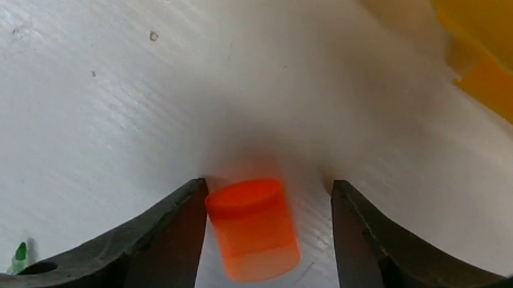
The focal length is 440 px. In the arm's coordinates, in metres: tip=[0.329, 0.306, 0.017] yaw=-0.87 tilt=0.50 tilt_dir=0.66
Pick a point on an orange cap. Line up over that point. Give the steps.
Orange cap: pixel (248, 211)
Spot straight below the gripper: (267, 189)
Error right in the image ≈ -0.007 m
Error up in the image ≈ -0.005 m
Image right, in the arm's axes = (cos(yaw), sin(yaw)) = (cos(-0.87), sin(-0.87)) = (0.645, -0.764)
Image up, in the arm's axes = (-sin(yaw), cos(yaw)) = (0.764, 0.645)
Move = error right × image right + error up × image up = -0.007 × (0.645, -0.764) + (-0.005) × (0.764, 0.645) = (-0.008, 0.002) m
Target = tip + move = (0.329, 0.306) + (-0.008, 0.002) = (0.321, 0.308) m
Distance to move = √((-0.008)² + 0.002²) = 0.008 m
Lined up to begin with (within 0.02 m)? 0.008 < 0.02, so yes
